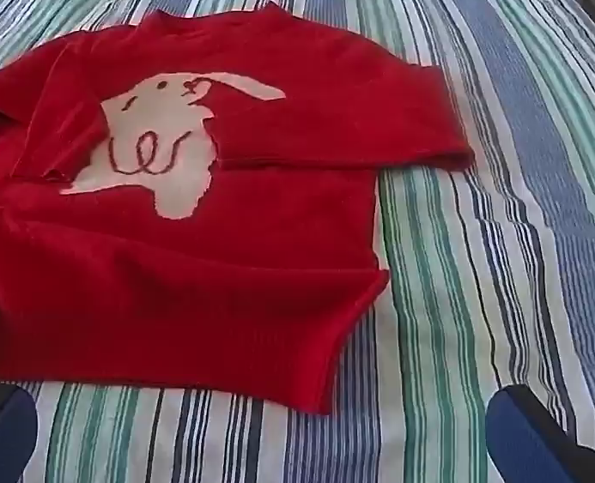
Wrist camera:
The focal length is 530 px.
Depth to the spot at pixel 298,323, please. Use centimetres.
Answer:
31.7 cm
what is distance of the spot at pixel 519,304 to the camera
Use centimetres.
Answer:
34.8 cm
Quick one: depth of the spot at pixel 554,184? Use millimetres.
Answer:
421 mm
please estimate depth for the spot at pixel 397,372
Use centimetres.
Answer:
31.2 cm
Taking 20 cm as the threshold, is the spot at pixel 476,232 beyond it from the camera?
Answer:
Yes
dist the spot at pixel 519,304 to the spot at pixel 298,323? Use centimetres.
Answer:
15.8 cm
